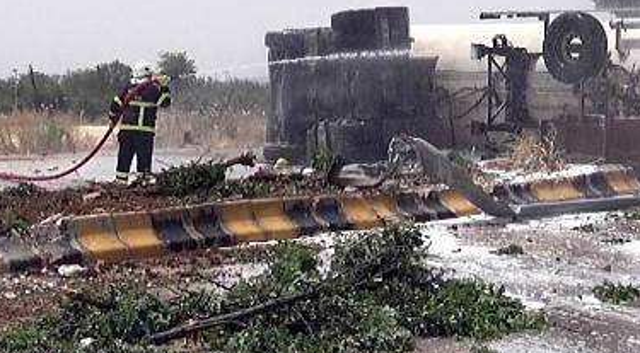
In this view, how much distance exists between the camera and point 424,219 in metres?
11.7

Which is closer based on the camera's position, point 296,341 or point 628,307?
point 296,341

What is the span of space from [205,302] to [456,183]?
5.53 meters

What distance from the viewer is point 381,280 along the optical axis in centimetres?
739

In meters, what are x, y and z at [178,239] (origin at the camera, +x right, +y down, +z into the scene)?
(-1.03, 0.46, 9.43)

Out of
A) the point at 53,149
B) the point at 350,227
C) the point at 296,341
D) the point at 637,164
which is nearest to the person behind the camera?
the point at 296,341

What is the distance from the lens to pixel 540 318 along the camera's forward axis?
7.16 m

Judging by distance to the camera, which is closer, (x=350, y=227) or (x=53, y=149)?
(x=350, y=227)

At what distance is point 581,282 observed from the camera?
8.66 meters

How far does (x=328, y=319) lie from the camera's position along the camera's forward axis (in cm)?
659

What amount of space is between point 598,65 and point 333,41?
11.2 feet

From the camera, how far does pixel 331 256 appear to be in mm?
8341

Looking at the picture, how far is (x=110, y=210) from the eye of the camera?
31.0 ft

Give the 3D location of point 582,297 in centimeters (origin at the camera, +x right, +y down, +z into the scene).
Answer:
(163, 75, 807)

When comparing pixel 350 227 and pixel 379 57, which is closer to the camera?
pixel 350 227

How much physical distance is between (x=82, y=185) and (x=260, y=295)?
5.45 meters

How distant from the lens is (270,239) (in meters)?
10.1

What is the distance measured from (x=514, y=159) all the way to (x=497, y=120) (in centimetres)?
310

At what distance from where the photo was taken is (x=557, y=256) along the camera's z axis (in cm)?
981

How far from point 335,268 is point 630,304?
6.01ft

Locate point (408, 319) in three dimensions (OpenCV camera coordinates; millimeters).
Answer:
(472, 764, 6906)

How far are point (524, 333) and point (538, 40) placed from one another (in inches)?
478

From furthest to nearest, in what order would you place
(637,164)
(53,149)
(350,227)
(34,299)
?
1. (53,149)
2. (637,164)
3. (350,227)
4. (34,299)
